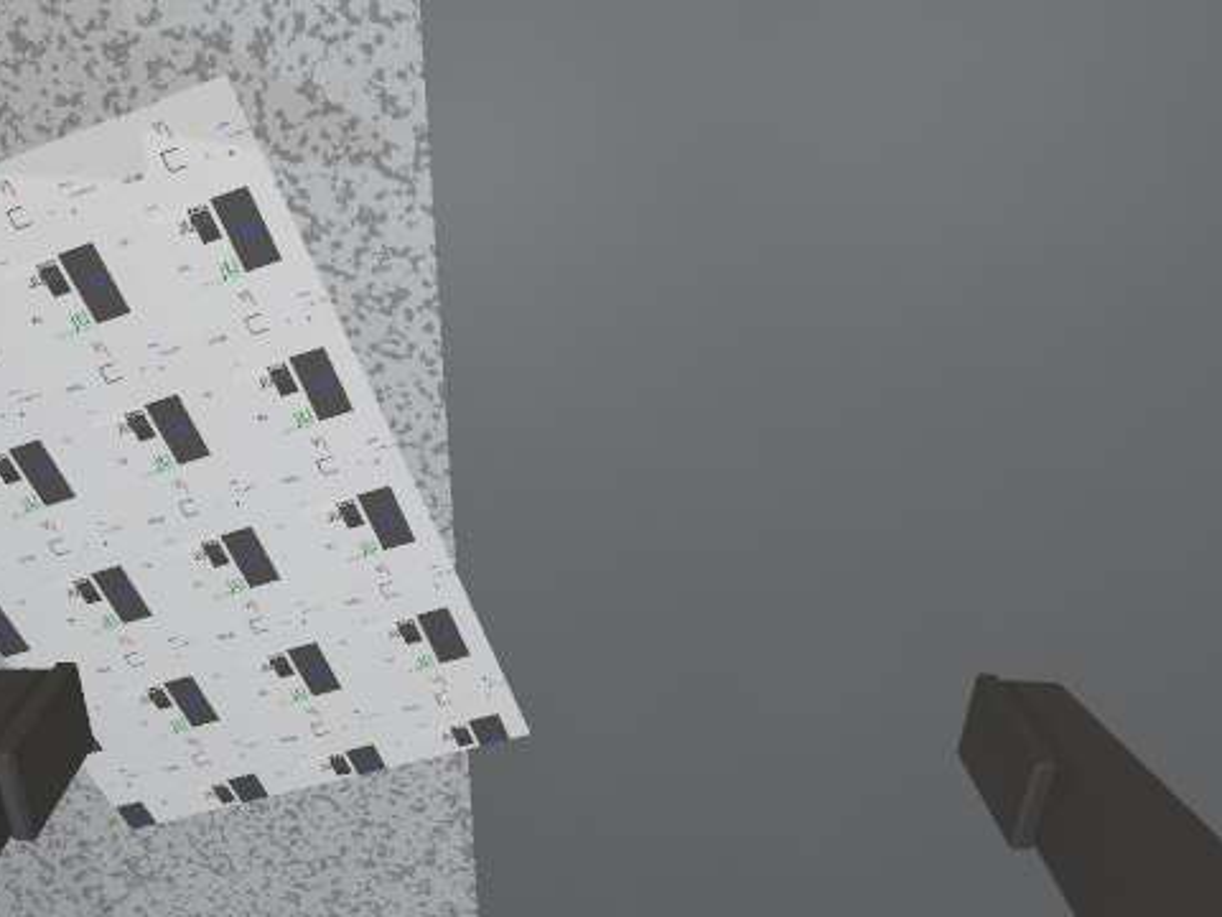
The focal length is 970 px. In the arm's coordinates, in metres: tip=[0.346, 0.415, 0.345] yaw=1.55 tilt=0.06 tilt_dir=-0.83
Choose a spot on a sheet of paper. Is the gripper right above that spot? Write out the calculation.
Sheet of paper: pixel (146, 457)
Going straight down, the gripper lands at: (569, 203)
Gap right in the picture ≈ -0.163 m
Gap up in the picture ≈ -0.104 m
Picture right, in the arm's axes = (cos(yaw), sin(yaw)) = (cos(1.55), sin(1.55)) = (0.021, 1.000)
Picture up, in the arm's axes = (-sin(yaw), cos(yaw)) = (-1.000, 0.021)
Move = gap right * picture right + gap up * picture up = -0.163 * (0.021, 1.000) + (-0.104) * (-1.000, 0.021) = (0.101, -0.165) m
New position = tip + move = (0.346, 0.415) + (0.101, -0.165) = (0.447, 0.250) m
Length of the move = sqrt(0.101^2 + (-0.165)^2) = 0.193 m
Lined up (within 0.02 m)? 0.193 >= 0.02, so no
